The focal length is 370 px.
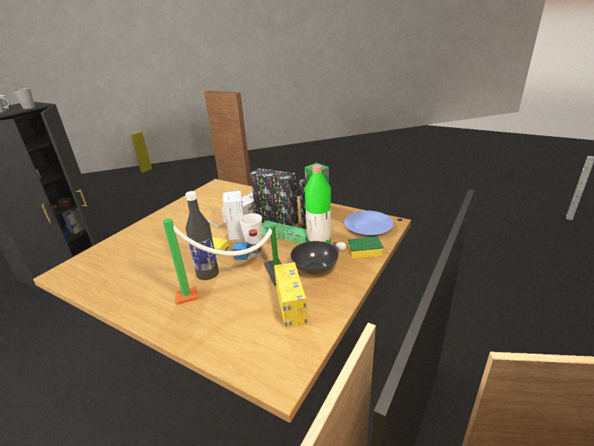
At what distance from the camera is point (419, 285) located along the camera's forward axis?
7.732 feet

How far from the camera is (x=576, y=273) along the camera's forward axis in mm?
2377

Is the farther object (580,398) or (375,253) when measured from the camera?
(375,253)

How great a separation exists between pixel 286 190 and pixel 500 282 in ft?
5.535

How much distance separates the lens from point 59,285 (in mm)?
1252

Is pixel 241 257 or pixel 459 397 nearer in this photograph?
pixel 241 257

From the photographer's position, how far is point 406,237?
284.2 cm

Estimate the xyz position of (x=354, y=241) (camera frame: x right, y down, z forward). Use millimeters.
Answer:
(206, 65, 1324)

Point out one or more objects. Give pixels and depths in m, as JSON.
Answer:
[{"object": "box", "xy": [275, 195], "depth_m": 1.448}, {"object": "block", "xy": [240, 247], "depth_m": 1.312}, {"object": "cup", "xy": [251, 220], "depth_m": 1.402}]

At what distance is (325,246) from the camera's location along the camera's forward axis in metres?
1.287

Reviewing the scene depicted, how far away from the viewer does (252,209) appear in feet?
5.179

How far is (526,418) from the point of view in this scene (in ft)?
2.089

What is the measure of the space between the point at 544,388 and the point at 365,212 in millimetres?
1007

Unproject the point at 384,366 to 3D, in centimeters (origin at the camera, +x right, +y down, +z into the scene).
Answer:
(43.6, 71.3, 183.9)

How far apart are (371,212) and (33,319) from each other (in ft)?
7.045

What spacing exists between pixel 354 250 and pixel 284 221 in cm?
34.2

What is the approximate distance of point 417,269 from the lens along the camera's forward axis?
2.495 meters

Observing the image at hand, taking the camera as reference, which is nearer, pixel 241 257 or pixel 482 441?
pixel 482 441
